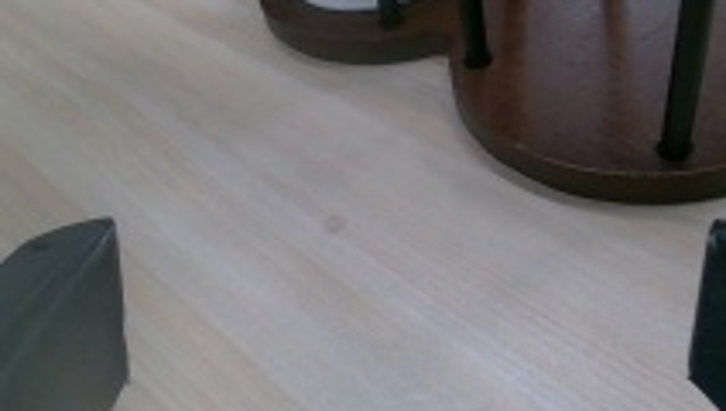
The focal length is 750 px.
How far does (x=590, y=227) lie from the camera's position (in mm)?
186

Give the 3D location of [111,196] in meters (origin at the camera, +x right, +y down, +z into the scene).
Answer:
(-0.079, -0.003, 0.233)

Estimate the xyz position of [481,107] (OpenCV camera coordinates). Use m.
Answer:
(0.033, -0.027, 0.209)

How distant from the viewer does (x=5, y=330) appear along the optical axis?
6.0 cm

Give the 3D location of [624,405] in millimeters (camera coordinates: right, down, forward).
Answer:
(54, 41, 153)

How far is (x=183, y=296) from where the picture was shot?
19.9 centimetres

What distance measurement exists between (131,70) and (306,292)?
138 mm

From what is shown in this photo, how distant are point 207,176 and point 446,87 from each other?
0.261 feet

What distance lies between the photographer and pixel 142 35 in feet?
0.97

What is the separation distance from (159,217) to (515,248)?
10.5 centimetres

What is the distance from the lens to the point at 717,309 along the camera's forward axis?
8.5 centimetres

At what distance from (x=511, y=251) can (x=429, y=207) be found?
27 millimetres

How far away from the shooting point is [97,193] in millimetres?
235

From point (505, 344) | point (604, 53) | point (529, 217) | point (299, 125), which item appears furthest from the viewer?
point (299, 125)

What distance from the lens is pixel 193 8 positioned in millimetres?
301

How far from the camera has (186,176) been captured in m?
0.23

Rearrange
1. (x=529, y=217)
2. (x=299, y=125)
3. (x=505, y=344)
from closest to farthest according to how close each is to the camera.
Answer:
(x=505, y=344) < (x=529, y=217) < (x=299, y=125)

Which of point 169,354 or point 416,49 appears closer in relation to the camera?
point 169,354

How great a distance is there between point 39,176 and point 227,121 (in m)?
0.07

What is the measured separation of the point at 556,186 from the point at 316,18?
107 mm

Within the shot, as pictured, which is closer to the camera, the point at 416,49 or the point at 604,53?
the point at 604,53

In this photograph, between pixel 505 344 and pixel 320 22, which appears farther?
pixel 320 22

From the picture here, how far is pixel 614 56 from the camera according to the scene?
8.31 inches
